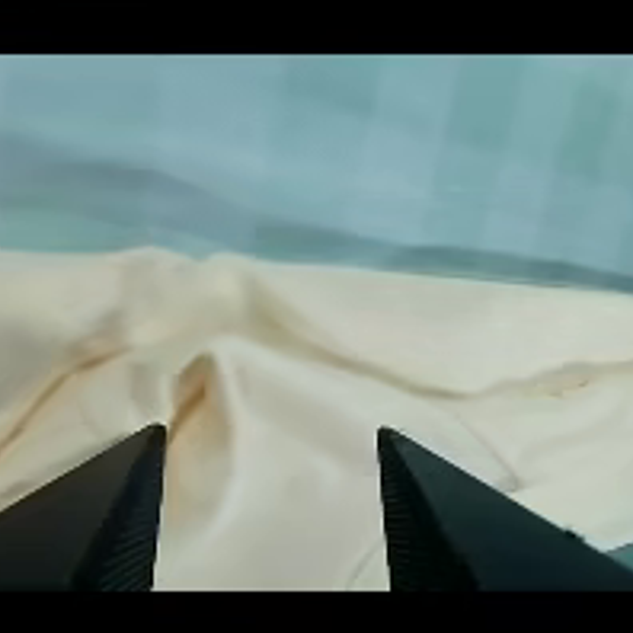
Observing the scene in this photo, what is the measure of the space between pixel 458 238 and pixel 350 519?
0.124 m

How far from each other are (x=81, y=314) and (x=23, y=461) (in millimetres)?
44

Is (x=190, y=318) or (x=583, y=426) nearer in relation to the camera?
(x=190, y=318)

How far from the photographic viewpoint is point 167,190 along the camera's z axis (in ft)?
0.693

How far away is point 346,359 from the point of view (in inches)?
11.28

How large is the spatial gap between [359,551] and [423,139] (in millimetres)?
175

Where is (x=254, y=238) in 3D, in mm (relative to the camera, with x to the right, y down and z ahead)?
(-19, -24, 237)

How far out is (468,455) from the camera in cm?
36.4

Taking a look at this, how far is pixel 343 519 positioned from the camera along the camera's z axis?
31.6cm

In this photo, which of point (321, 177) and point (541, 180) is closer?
point (321, 177)

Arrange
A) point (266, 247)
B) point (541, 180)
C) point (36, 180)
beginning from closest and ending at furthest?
point (36, 180), point (266, 247), point (541, 180)

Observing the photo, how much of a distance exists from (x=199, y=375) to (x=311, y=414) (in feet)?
0.187

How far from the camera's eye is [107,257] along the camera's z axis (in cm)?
20.5

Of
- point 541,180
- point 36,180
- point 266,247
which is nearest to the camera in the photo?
point 36,180

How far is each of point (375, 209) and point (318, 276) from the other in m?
0.032

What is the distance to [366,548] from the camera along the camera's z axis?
13.13 inches

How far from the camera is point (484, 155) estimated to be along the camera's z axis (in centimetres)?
30.0

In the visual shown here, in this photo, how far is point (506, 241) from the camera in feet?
1.077

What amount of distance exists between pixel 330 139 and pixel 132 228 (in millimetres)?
73

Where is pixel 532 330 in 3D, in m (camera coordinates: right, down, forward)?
(0.102, 0.007, 0.368)

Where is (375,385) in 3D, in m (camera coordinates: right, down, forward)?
(0.023, 0.027, 0.303)

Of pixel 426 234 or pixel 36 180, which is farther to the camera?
pixel 426 234

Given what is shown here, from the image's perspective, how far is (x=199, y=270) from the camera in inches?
8.91
